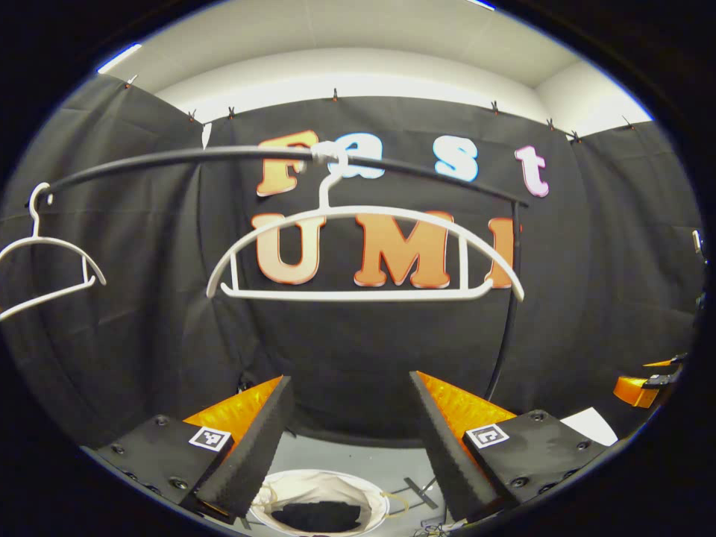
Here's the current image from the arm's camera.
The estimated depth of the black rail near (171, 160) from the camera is 7 inches.
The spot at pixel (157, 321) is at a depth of 26 inches.
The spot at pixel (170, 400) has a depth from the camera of 24 inches.
